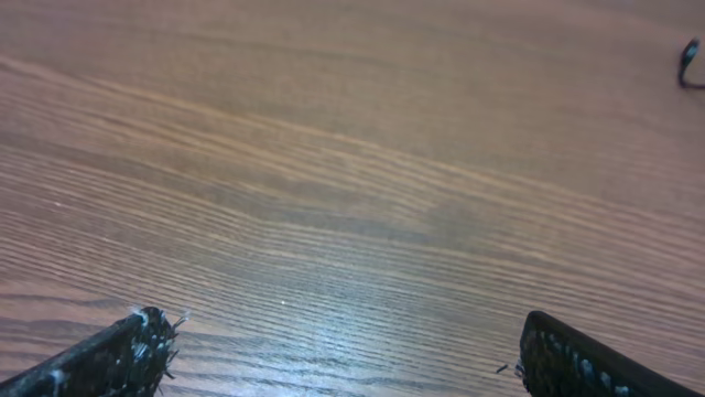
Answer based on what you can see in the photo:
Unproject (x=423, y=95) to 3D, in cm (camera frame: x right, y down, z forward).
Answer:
(6.9, -9.4, 33.1)

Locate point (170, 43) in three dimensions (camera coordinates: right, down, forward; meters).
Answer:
(-0.170, -0.145, 0.337)

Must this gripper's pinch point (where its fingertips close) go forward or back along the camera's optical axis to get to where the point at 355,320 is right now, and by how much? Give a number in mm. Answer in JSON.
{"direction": "forward", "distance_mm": 107}

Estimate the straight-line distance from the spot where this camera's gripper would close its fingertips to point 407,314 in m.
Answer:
0.121

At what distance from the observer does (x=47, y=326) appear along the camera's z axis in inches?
7.19

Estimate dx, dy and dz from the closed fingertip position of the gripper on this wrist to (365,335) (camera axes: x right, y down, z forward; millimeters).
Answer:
(9, 42, 102)

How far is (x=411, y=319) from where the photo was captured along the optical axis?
8.08 inches

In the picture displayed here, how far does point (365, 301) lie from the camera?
0.209 meters

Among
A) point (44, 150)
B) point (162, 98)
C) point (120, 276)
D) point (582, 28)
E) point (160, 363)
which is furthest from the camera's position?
point (582, 28)

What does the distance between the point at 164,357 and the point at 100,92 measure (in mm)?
279

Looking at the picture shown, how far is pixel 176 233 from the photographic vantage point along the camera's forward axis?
22.1 centimetres

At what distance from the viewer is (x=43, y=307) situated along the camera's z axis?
18.8 centimetres

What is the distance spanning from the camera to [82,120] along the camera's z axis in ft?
0.879

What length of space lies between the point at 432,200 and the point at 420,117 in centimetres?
8.9

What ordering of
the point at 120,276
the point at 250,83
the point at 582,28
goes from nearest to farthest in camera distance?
the point at 120,276 → the point at 250,83 → the point at 582,28

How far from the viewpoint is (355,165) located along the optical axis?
0.887 ft

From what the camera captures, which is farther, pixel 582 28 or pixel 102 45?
pixel 582 28

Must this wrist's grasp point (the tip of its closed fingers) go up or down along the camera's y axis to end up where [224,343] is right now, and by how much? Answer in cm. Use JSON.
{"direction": "down", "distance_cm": 4.2}

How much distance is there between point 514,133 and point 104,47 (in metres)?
0.377

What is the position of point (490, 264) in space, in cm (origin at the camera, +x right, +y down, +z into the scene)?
(9.2, 4.4, 23.2)

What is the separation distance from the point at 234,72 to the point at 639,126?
1.266 ft

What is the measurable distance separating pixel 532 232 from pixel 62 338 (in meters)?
0.288

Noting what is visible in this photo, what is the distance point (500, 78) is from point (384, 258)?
24.6 cm

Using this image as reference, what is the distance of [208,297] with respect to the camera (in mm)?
201

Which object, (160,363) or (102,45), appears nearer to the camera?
(160,363)

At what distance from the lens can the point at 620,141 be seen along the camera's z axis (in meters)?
0.323
